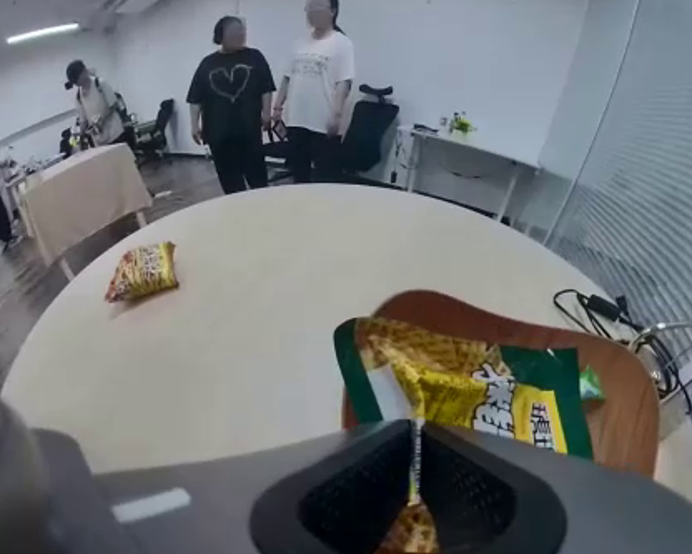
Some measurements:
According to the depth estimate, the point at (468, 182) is 214.2 centimeters from the camera.
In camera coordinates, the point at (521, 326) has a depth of 18.9 centimeters.
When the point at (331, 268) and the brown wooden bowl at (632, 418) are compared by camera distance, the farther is the point at (331, 268).
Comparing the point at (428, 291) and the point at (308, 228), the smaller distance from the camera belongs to the point at (428, 291).
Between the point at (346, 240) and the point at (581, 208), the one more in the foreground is the point at (346, 240).
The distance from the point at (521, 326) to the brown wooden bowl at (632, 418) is 12.7 centimeters.
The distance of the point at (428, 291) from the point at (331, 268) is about 20.2 centimeters.
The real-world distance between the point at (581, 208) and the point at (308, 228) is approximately 111.7 centimeters.
